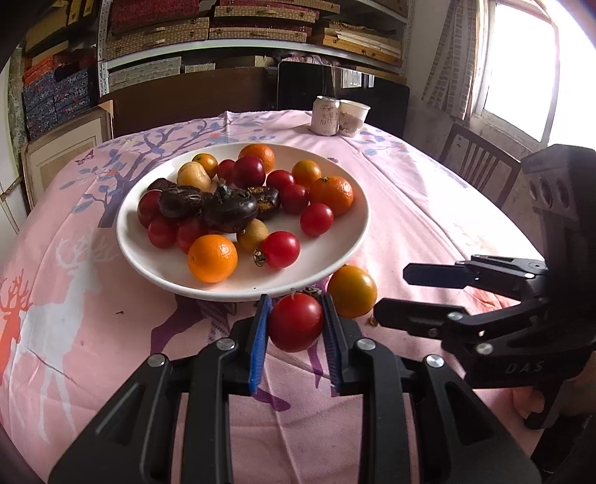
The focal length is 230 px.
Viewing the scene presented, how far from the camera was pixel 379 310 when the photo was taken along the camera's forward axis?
0.123 metres

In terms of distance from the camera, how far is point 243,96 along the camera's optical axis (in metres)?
0.988

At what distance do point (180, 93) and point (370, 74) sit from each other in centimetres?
114.8

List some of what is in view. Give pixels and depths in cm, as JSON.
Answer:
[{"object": "red tomato", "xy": [296, 322], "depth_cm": 10.1}]

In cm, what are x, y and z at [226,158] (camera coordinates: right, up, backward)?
(-9.7, 12.4, -29.9)

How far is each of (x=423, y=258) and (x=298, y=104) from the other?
1.134 m

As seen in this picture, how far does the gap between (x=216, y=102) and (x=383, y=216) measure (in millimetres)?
1098

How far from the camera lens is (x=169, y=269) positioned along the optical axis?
16.7cm

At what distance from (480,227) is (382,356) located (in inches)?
14.01

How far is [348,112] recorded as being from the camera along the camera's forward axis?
461mm

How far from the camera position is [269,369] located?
5.24 inches

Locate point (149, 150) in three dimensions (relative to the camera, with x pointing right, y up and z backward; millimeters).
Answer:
(-294, 191, -367)

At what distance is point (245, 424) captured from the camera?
0.340 feet

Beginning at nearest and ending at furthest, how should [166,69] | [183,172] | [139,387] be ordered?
1. [139,387]
2. [183,172]
3. [166,69]

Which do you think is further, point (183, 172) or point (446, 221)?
point (446, 221)

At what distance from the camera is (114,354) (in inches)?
4.53

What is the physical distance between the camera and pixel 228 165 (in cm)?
25.5

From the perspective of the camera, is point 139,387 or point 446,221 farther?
point 446,221
